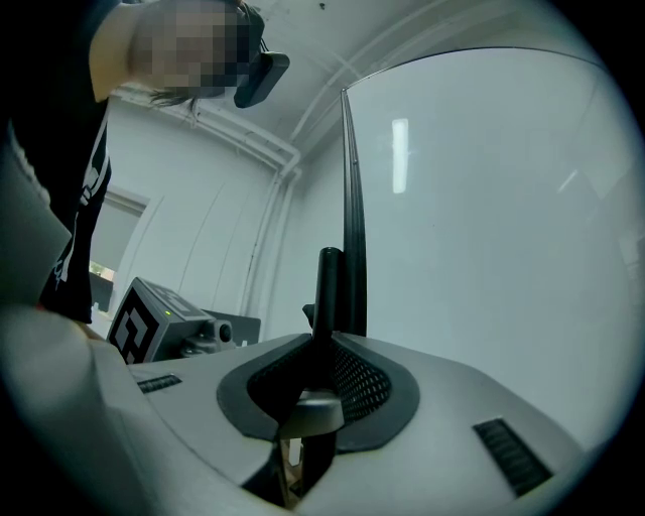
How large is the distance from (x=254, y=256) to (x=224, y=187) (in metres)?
0.777

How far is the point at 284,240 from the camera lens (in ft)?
5.203

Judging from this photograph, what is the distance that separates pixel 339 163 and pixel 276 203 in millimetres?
810

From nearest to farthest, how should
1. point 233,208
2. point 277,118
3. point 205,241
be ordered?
point 205,241 → point 233,208 → point 277,118

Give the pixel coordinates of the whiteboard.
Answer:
[485,233]

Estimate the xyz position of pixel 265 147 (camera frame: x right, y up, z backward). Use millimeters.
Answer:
(-639, 1205, -1403)

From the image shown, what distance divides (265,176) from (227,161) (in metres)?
0.468

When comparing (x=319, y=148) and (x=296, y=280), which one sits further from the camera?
(x=319, y=148)

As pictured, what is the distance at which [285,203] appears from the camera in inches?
65.25

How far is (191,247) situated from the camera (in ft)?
3.384

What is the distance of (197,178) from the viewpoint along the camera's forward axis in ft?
3.673

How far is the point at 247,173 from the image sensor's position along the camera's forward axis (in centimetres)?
147.4

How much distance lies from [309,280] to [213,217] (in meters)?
1.054

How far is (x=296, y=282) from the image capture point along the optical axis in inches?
55.40

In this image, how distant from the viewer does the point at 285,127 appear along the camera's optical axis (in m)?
1.693

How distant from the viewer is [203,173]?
1.163m

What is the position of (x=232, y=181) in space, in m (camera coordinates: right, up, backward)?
(-0.950, 0.783, -1.350)

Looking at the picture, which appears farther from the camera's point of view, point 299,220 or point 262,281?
point 299,220
